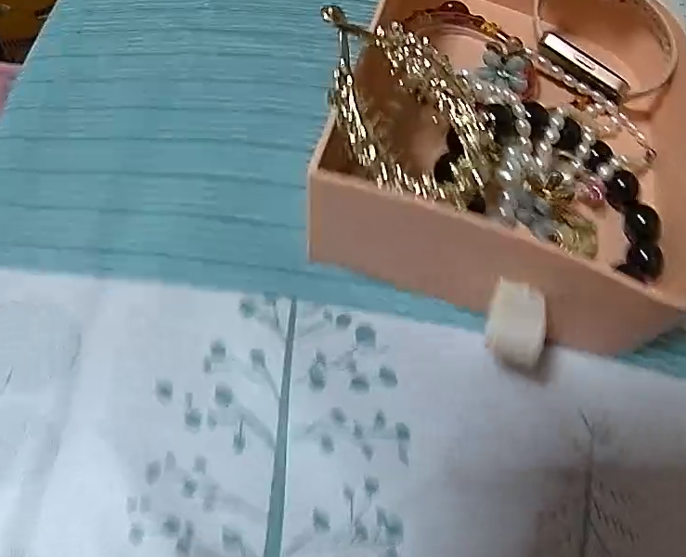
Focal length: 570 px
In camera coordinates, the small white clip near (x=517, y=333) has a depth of 16.0 cm.
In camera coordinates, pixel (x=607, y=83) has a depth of 22.0 cm.
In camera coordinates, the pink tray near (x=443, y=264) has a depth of 15.9 cm.
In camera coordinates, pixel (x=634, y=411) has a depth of 16.8 cm.
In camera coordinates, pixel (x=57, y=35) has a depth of 22.3 cm.
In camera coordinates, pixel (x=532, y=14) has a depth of 24.6 cm.
